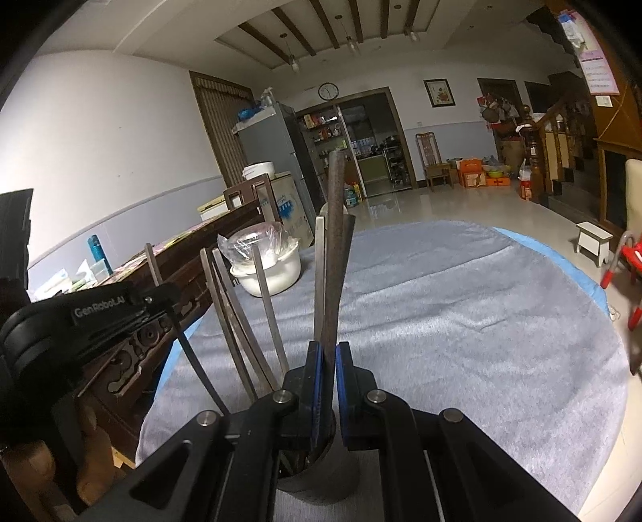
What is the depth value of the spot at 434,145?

3.60 meters

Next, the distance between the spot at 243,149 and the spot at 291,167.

0.69 meters

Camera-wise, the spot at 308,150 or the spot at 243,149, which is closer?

The spot at 243,149

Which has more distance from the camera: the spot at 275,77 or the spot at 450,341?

The spot at 275,77

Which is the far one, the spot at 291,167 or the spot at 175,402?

The spot at 291,167

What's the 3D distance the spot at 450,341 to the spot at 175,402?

0.44 meters

